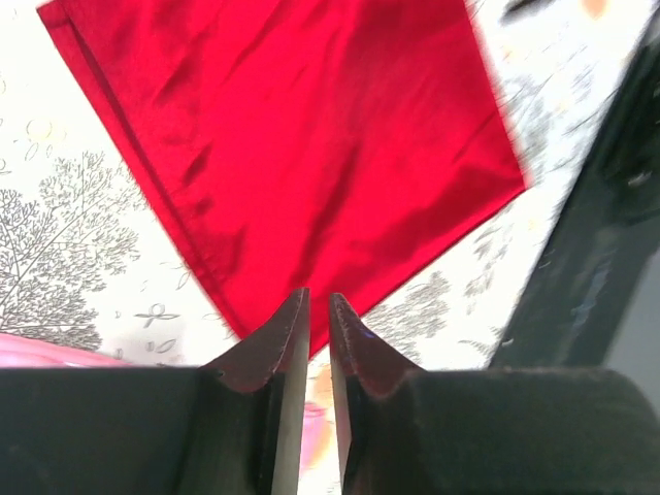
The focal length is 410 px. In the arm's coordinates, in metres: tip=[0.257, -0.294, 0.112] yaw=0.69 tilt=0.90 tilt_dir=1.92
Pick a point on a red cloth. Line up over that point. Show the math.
Red cloth: pixel (317, 144)
Where the gripper would land: (259, 275)
Error right in the image: about 0.035 m
Error up in the image: about 0.076 m
Image right, in the arm's axes = (cos(yaw), sin(yaw)) = (cos(0.69), sin(0.69)) = (0.771, 0.637)
Image up, in the arm's axes = (-sin(yaw), cos(yaw)) = (-0.637, 0.771)
Move = error right * image right + error up * image up = 0.035 * (0.771, 0.637) + 0.076 * (-0.637, 0.771) = (-0.021, 0.081) m
Goal = tip + move = (0.257, -0.294) + (-0.021, 0.081) = (0.236, -0.213) m
Length of the move = sqrt((-0.021)^2 + 0.081^2) = 0.084 m
Lined up already (within 0.02 m)? 0.084 >= 0.02, so no
